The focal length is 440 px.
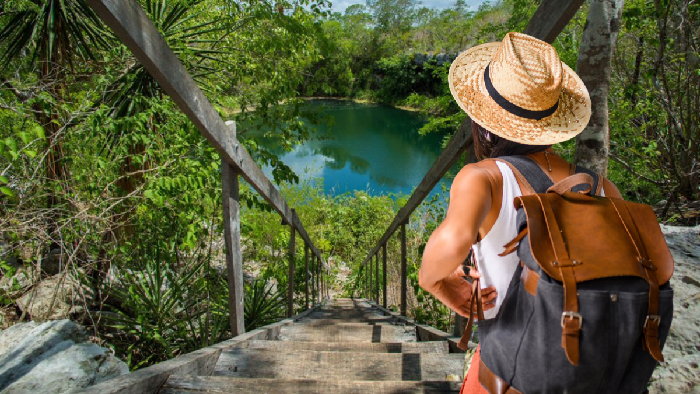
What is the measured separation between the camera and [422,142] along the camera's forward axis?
23.0 metres

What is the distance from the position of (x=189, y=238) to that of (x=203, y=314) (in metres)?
1.28

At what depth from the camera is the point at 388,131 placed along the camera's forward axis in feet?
84.9

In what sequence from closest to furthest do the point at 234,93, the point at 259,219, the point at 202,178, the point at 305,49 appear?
the point at 202,178, the point at 305,49, the point at 234,93, the point at 259,219

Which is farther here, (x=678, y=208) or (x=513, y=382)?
(x=678, y=208)

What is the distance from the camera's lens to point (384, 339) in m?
2.61

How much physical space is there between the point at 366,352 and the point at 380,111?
31.6 metres

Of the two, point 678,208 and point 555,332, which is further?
point 678,208

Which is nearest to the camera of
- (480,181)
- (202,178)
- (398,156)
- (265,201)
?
(480,181)

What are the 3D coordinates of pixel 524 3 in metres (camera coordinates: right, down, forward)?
(1.78, -1.97, 4.49)

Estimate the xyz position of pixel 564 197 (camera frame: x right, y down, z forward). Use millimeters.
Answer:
(363, 1, 746)

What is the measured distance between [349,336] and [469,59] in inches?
84.0

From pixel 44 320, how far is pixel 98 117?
4.71 feet

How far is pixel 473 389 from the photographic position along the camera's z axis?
92cm

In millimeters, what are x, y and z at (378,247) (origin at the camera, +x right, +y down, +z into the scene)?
(280, 501, 4367)

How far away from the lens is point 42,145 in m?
3.35

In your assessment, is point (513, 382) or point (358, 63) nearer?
point (513, 382)

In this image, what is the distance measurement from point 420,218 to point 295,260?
13.1ft

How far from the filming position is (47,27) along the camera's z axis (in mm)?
3465

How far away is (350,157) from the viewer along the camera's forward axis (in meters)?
20.4

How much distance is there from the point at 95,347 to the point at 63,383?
0.25 metres

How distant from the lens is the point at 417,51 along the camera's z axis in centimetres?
3372

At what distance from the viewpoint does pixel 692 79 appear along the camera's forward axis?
379 cm
